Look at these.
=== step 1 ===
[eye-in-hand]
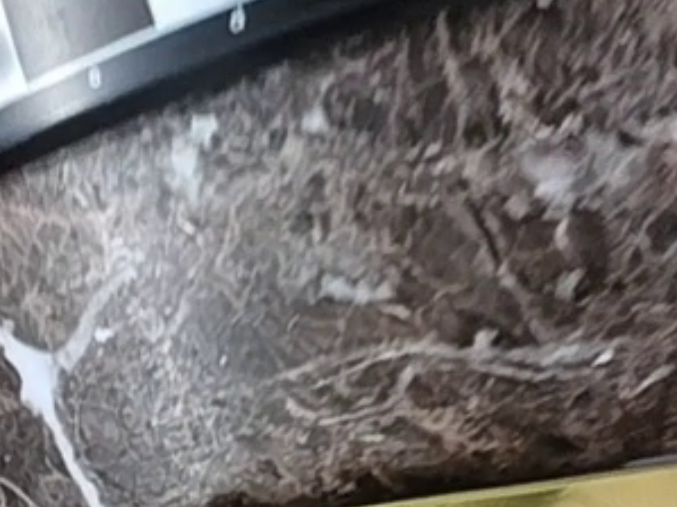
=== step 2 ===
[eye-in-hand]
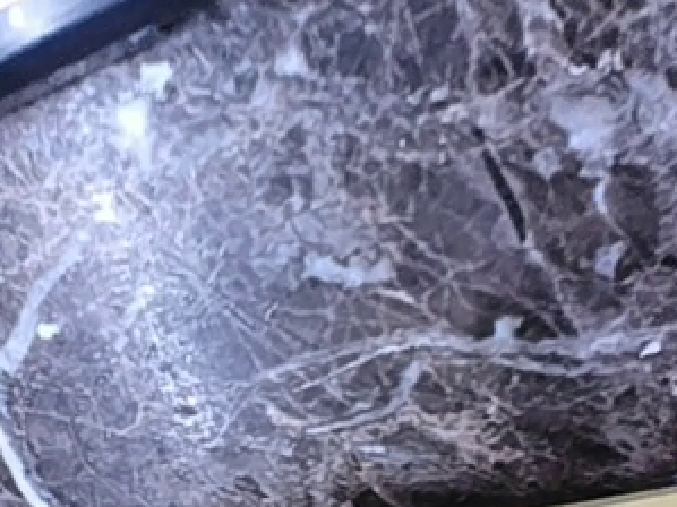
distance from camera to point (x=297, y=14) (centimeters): 12.9
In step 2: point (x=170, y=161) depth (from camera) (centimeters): 13.7
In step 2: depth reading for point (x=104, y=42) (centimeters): 11.9
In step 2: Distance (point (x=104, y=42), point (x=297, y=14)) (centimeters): 3.3
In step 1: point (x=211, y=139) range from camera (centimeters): 16.9
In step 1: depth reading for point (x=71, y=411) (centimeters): 18.5
